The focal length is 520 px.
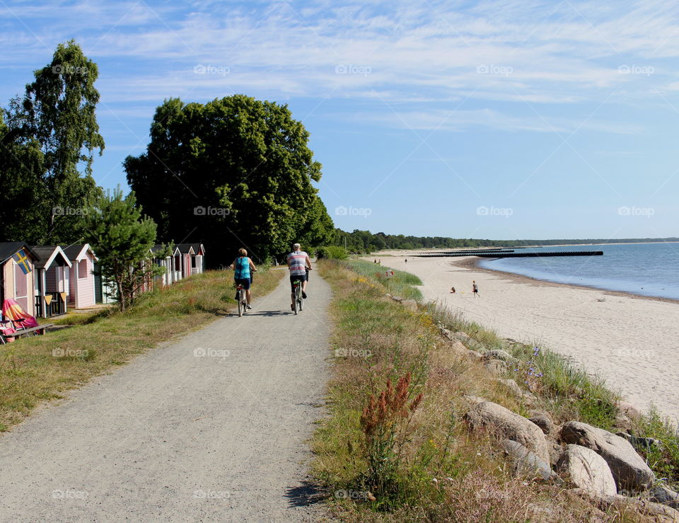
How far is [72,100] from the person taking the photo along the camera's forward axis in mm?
32375

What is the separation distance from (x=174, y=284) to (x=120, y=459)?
1818 centimetres

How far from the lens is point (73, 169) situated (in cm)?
3297

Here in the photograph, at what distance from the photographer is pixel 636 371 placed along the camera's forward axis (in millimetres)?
13625

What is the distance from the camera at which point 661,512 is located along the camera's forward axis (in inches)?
185

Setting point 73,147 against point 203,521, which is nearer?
point 203,521

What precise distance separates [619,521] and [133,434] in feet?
14.5

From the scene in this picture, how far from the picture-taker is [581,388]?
9844 millimetres

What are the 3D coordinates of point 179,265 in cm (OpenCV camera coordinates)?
(-1170, 31, 3812)

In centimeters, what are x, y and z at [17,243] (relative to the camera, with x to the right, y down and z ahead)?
(-1207, -69, 1956)

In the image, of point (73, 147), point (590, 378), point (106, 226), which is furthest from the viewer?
point (73, 147)

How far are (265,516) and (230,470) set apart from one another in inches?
31.7

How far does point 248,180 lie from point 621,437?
113 ft

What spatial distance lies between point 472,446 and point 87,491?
10.5ft

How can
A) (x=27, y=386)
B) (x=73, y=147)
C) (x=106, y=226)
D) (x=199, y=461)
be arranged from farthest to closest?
(x=73, y=147), (x=106, y=226), (x=27, y=386), (x=199, y=461)

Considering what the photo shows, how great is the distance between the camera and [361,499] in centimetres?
387

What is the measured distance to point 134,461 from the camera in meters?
4.58

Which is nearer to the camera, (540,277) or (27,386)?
(27,386)

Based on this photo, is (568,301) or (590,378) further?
(568,301)

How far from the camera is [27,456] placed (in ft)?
15.3

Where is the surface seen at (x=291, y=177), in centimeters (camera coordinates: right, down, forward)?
(-369, -642, 3981)

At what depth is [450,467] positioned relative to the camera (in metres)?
4.02

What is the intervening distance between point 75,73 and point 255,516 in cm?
3560
